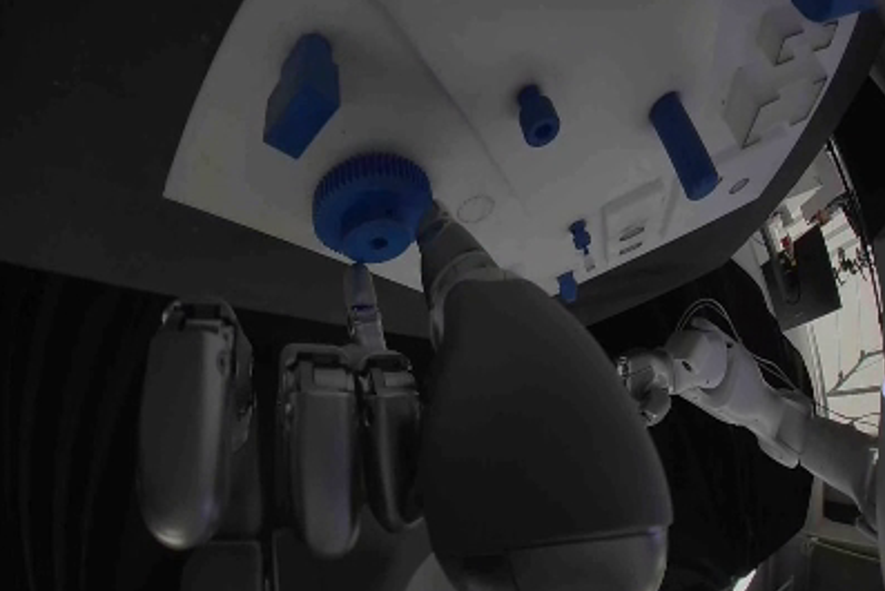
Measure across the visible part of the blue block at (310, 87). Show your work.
True span ≈ 3.1 cm
Edges: (284, 152), (329, 40)
Span in the image = √((329 − 284)² + (152 − 40)²) = 121 px
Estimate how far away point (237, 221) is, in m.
0.131
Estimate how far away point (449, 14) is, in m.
0.064
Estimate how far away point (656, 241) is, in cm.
28.4
